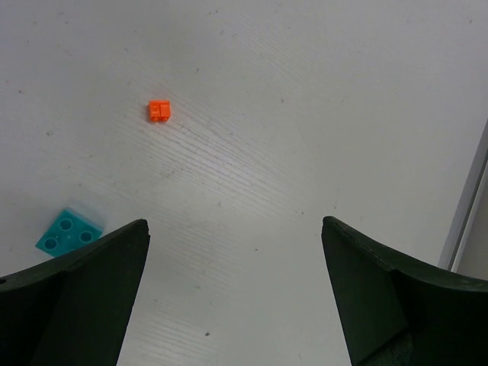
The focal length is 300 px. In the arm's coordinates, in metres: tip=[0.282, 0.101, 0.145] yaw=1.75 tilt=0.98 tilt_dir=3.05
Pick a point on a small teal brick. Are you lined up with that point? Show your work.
Small teal brick: pixel (72, 230)
Where the gripper would land if lowered straight down: (187, 214)
Error right in the picture ≈ -0.087 m
Error up in the picture ≈ -0.010 m
Picture right, in the arm's axes = (cos(yaw), sin(yaw)) = (cos(1.75), sin(1.75)) = (-0.178, 0.984)
Picture up, in the arm's axes = (-sin(yaw), cos(yaw)) = (-0.984, -0.178)
Move = error right · picture right + error up · picture up = -0.087 · (-0.178, 0.984) + (-0.010) · (-0.984, -0.178) = (0.025, -0.084) m
New position = tip + move = (0.282, 0.101) + (0.025, -0.084) = (0.307, 0.017) m
Distance to move = √(0.025² + (-0.084)²) = 0.088 m
Lined up (within 0.02 m)? 0.088 ≥ 0.02, so no
